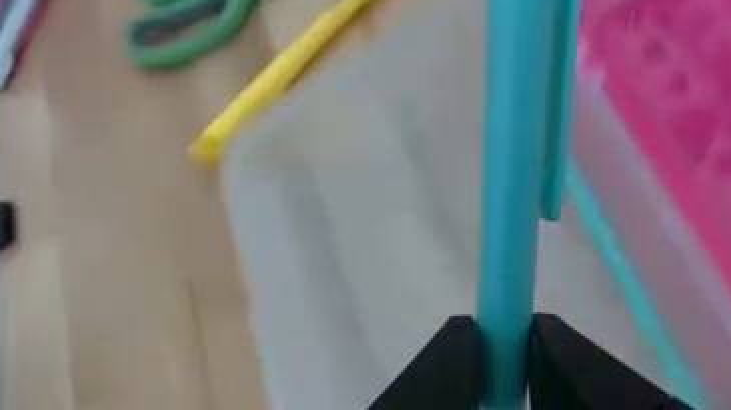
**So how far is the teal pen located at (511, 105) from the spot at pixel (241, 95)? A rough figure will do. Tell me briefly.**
Estimated: 0.23 m.

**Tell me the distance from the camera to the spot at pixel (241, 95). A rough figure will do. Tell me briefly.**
Looks like 0.30 m.

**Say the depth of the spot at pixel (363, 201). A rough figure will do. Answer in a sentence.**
The camera is 0.26 m from the spot at pixel (363, 201).

